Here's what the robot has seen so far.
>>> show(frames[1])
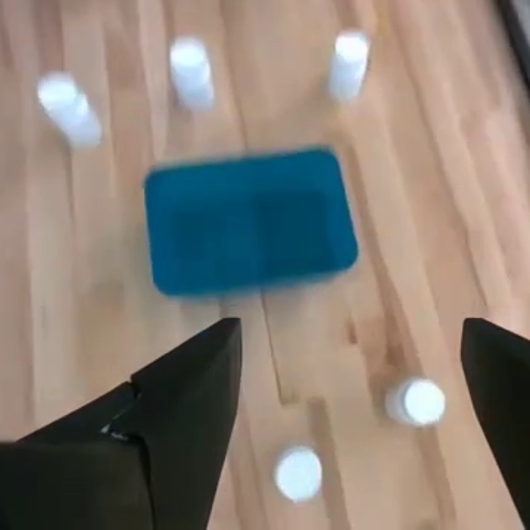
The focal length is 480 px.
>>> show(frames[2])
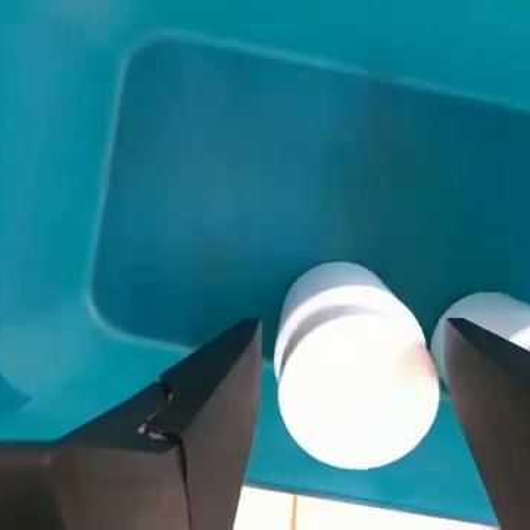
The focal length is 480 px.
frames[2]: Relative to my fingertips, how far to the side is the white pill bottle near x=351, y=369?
left: 3mm
